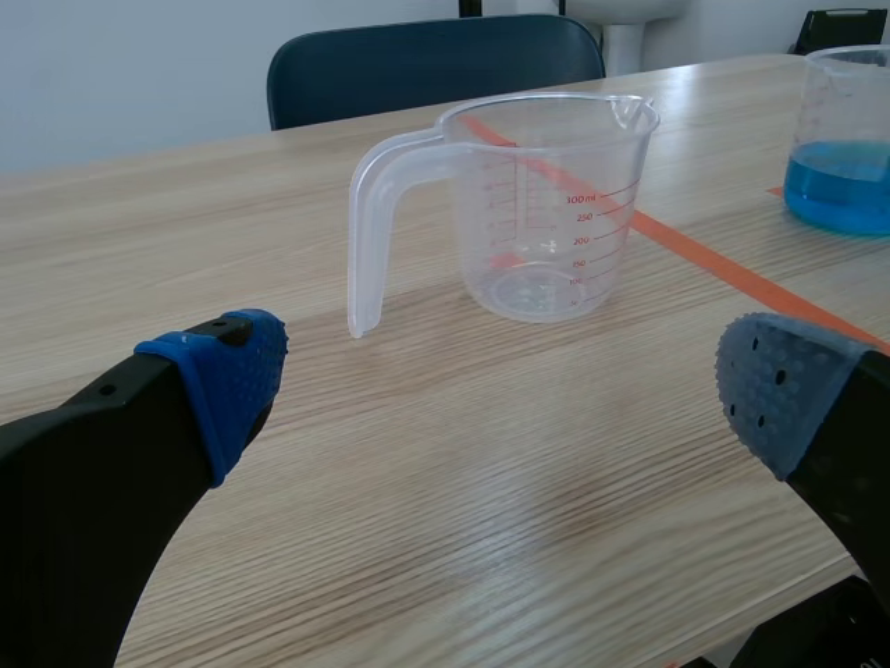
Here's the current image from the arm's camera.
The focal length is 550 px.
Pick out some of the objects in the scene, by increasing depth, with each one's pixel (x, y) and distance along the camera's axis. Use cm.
1. clear plastic measuring cup: [544, 185], 21.1 cm
2. beaker with blue liquid: [837, 177], 29.7 cm
3. dark blue chair: [331, 75], 66.7 cm

